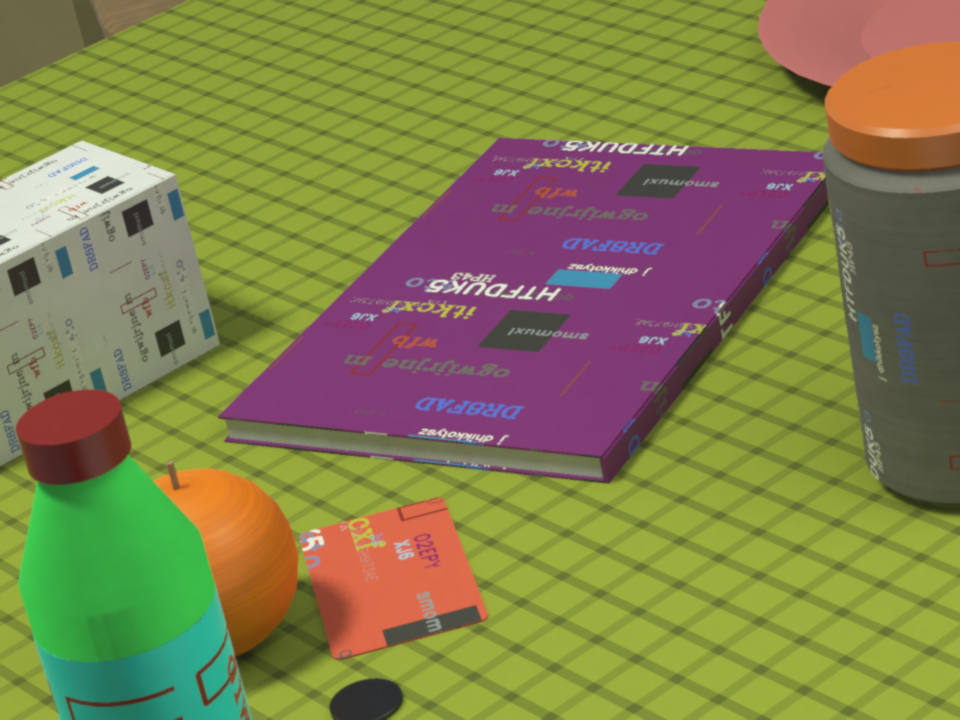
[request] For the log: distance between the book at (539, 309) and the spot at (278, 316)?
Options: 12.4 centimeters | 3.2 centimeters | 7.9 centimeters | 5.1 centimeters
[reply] 12.4 centimeters
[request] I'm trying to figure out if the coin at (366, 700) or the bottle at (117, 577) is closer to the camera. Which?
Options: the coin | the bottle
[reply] the bottle
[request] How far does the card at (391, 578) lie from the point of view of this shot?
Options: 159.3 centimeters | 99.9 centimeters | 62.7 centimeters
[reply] 99.9 centimeters
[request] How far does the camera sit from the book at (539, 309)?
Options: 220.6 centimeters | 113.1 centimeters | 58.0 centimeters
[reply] 113.1 centimeters
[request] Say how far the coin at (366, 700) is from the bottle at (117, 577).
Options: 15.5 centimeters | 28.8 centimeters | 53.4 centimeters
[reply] 15.5 centimeters
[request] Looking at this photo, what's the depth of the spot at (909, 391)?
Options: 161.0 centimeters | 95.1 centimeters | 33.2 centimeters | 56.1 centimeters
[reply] 95.1 centimeters
